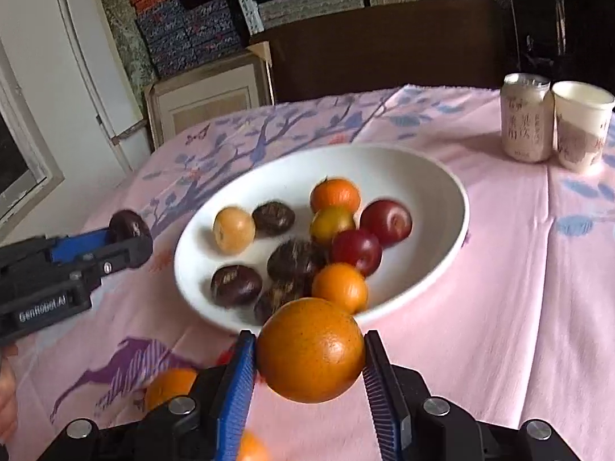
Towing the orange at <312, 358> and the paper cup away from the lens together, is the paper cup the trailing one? no
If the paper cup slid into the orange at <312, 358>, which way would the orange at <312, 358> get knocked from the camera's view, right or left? left
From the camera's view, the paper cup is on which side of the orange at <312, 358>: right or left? right
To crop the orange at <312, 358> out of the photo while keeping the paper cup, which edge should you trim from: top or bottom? bottom
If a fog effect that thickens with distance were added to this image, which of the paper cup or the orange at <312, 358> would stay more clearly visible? the orange
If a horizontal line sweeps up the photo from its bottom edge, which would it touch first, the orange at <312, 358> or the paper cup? the orange
